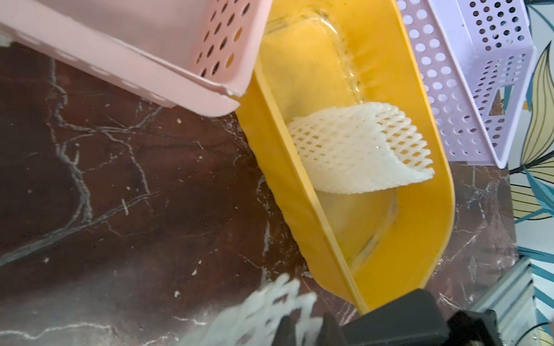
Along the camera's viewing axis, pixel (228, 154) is 23.7 cm out.
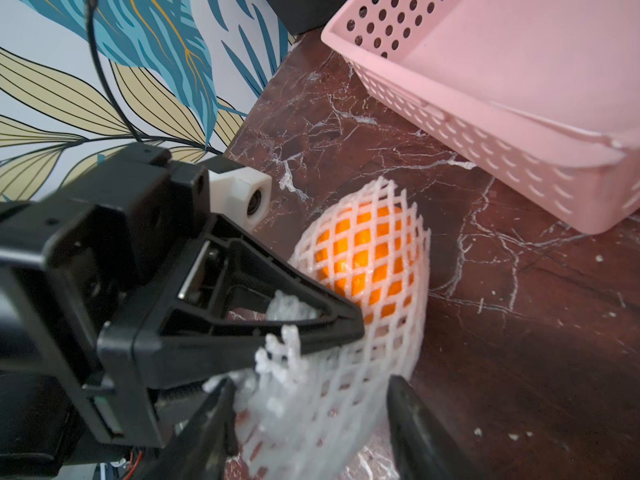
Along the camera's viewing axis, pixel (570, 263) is 14.9 cm out.
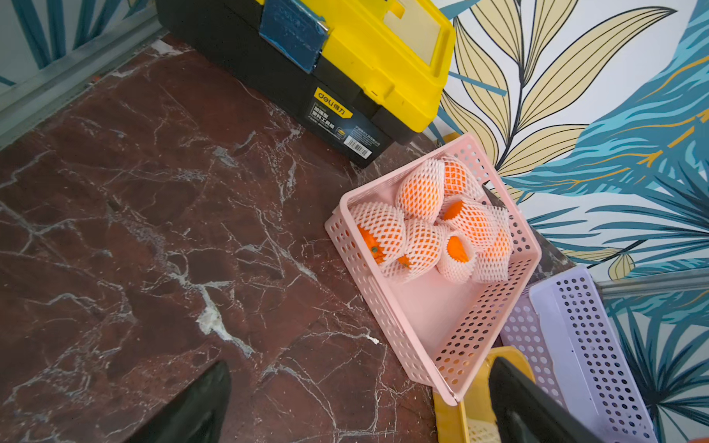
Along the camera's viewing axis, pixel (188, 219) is 29.3 cm out.
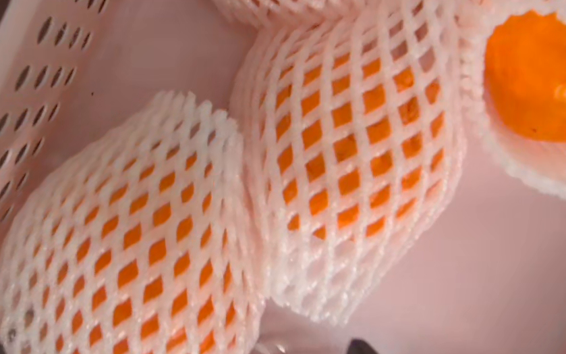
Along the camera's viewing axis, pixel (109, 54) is 17.9 cm out.
